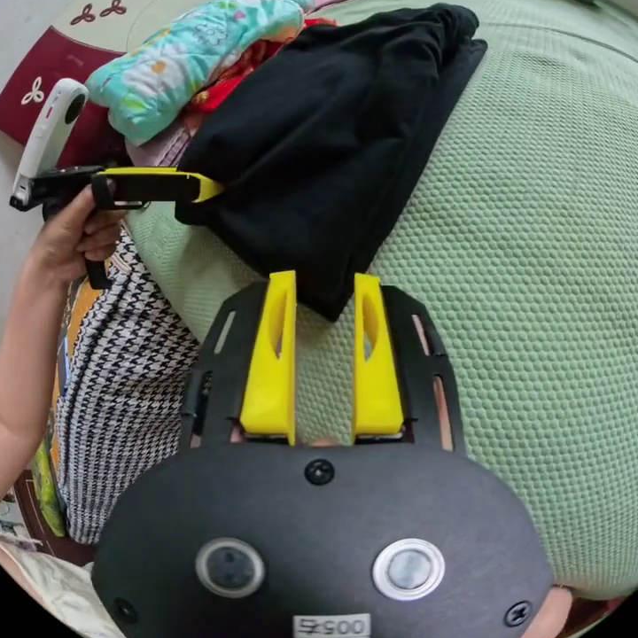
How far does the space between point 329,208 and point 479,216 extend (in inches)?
4.32

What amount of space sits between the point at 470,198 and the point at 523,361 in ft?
0.389

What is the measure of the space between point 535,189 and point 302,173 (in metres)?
0.181

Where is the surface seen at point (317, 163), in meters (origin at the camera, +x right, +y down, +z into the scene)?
(-0.002, -0.116, 0.162)

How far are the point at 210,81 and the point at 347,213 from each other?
414 millimetres

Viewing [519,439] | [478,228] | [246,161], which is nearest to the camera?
[519,439]

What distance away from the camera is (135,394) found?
540 millimetres

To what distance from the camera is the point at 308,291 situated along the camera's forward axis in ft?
0.580

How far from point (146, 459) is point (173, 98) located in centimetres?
99.9

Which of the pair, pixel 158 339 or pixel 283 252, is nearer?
pixel 283 252

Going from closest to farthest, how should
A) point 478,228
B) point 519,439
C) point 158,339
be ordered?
point 519,439 < point 478,228 < point 158,339

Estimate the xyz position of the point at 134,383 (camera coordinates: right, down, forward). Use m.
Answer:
(-0.460, 0.176, 0.516)

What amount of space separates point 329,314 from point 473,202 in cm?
13.7

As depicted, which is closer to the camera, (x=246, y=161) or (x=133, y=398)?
(x=246, y=161)

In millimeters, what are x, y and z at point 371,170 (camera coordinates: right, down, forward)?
(37, -102, 148)

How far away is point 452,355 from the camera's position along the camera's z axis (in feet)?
0.481

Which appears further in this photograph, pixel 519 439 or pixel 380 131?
pixel 380 131

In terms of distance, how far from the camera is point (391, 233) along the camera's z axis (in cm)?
17.6

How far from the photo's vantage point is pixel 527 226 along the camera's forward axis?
124 mm

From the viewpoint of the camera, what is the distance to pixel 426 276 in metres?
0.160

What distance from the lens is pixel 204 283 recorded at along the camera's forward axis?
0.271 m

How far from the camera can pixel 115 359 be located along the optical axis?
0.461 metres

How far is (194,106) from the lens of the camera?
30.1 centimetres
